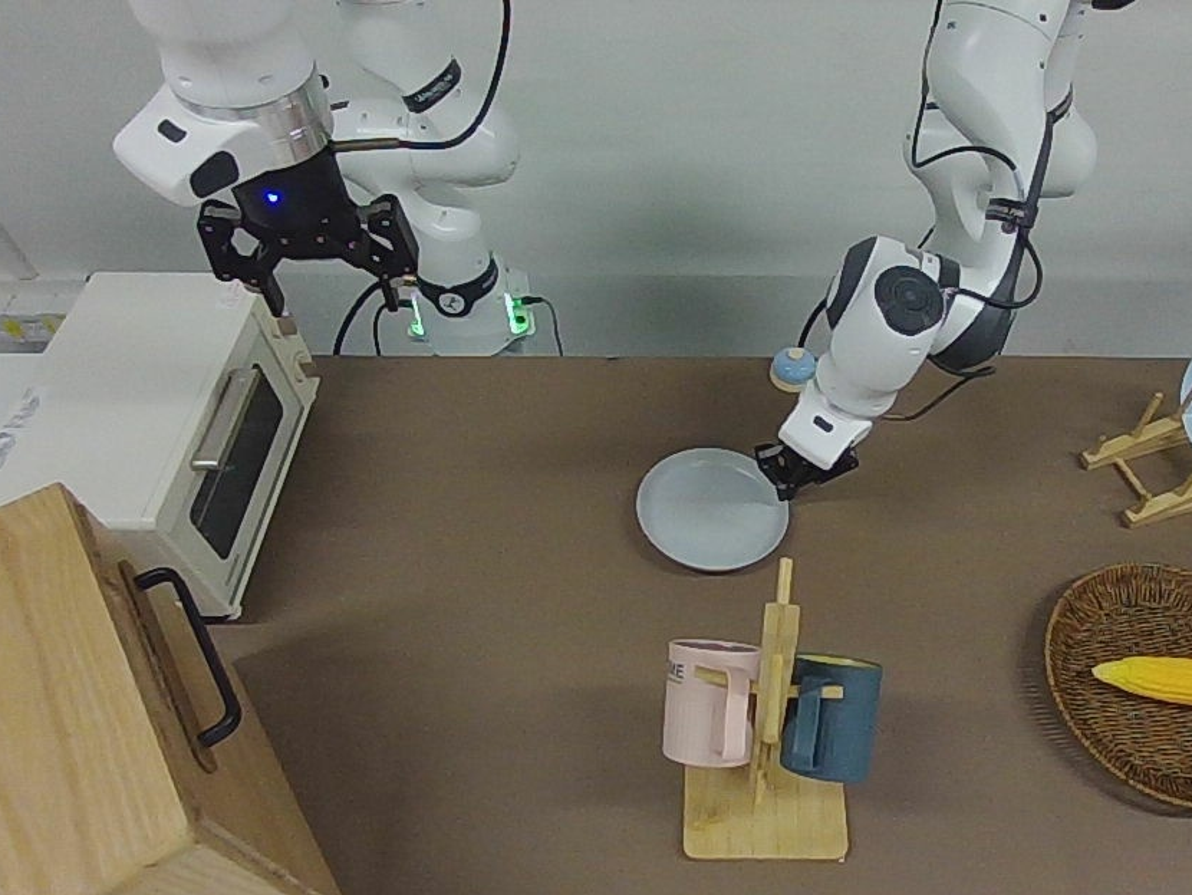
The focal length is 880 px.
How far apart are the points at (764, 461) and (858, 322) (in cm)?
23.3
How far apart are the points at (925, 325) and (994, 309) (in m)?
0.122
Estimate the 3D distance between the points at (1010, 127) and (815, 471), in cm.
40.5
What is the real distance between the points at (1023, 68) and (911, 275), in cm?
21.6
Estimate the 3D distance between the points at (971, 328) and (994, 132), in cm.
18.2
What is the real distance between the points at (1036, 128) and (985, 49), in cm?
8.8
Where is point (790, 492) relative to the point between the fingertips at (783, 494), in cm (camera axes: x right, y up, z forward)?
0.7, 0.3, -2.6
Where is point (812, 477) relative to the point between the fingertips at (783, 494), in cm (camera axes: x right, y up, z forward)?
2.9, 1.9, -6.3
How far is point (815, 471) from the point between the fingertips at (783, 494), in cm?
8.2
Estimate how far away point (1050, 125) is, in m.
0.841
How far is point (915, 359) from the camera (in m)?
0.818
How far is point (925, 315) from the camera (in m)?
0.791
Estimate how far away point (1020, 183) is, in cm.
85.0
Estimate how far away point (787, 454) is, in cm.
99.0
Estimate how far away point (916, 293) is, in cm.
79.7
